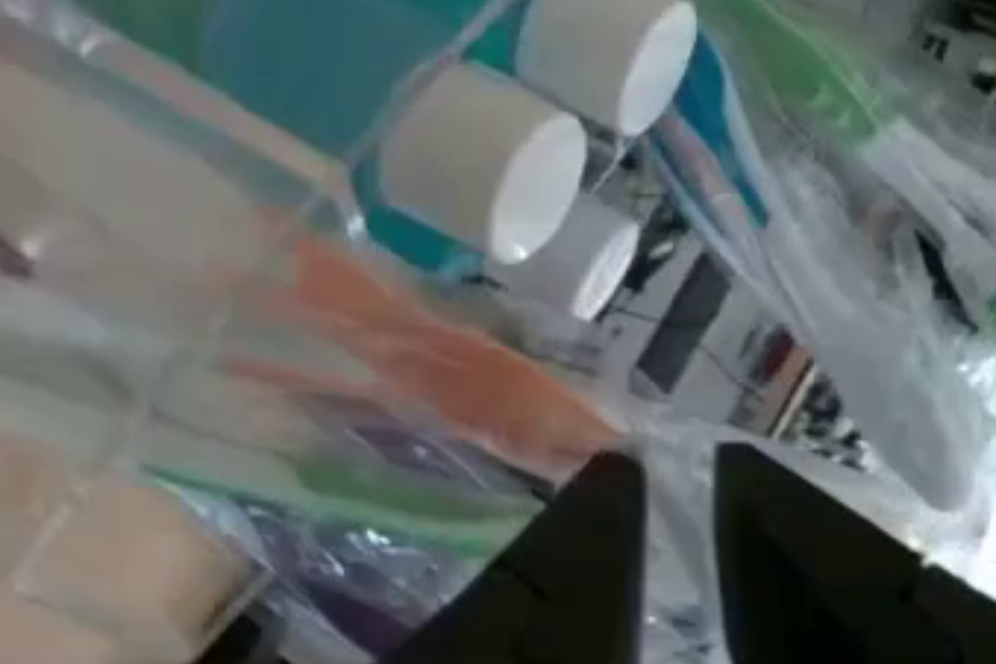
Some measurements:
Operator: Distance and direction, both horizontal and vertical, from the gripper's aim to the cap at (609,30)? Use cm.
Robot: Left: 0.7cm / up: 4.6cm.
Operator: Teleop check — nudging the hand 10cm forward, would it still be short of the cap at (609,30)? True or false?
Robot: False.
